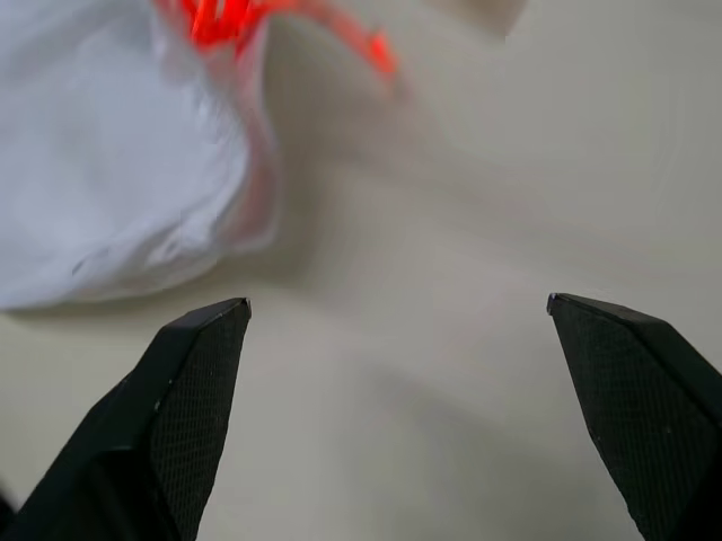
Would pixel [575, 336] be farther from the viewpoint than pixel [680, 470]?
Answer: yep
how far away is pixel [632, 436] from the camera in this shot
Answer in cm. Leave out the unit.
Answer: 7.1
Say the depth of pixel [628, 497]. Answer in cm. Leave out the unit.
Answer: 7.2
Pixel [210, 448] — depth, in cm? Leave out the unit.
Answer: 7.4
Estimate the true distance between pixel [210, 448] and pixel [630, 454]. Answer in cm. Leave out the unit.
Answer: 6.9
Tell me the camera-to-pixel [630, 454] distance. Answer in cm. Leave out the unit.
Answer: 7.1
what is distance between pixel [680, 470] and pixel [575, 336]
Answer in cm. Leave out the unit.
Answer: 3.3
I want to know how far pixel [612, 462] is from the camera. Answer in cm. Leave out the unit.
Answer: 7.6
